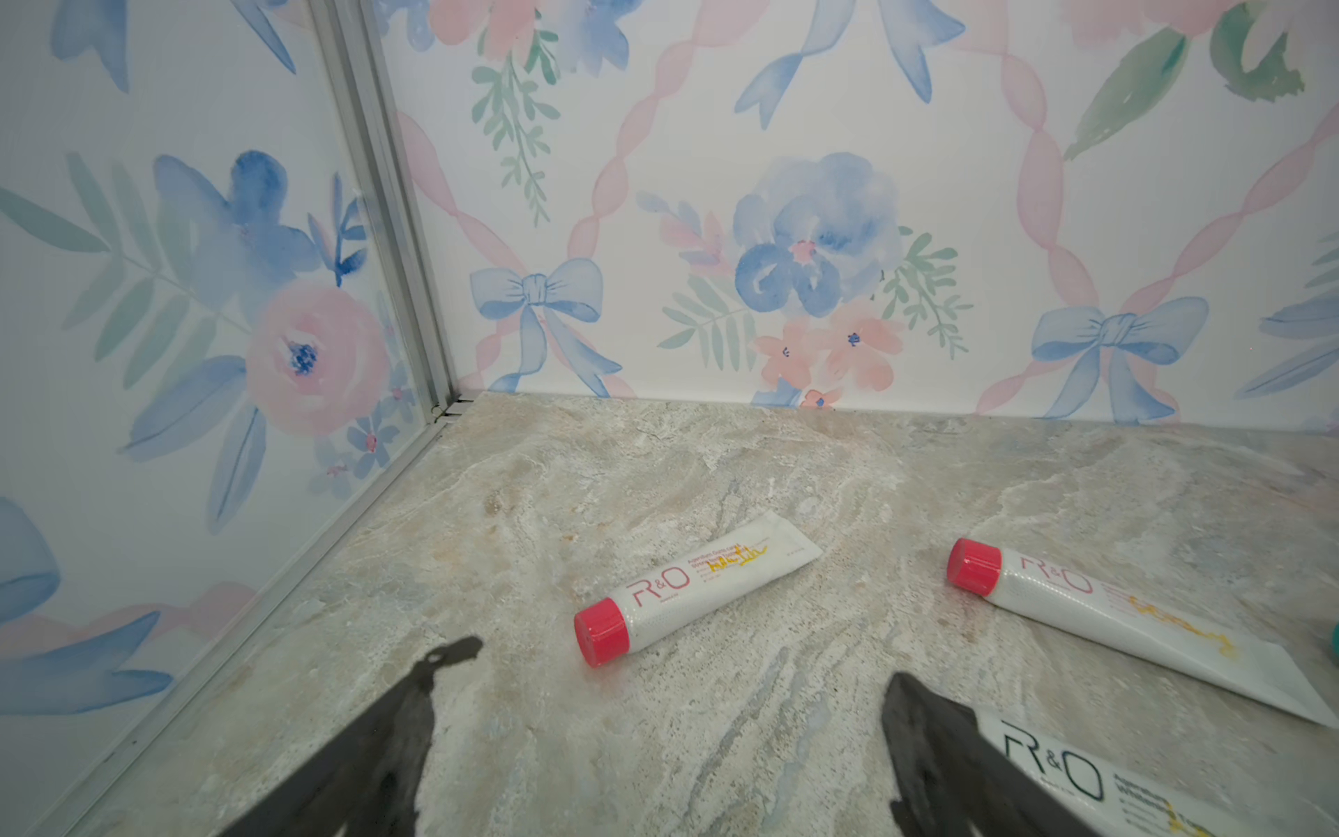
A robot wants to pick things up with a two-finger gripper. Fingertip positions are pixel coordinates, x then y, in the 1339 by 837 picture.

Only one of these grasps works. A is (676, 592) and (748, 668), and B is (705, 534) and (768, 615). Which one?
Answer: B

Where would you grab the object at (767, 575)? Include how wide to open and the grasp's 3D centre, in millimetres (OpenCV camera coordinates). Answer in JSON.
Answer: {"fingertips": [[661, 549], [738, 652]], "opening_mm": 80, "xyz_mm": [19, 96, 272]}

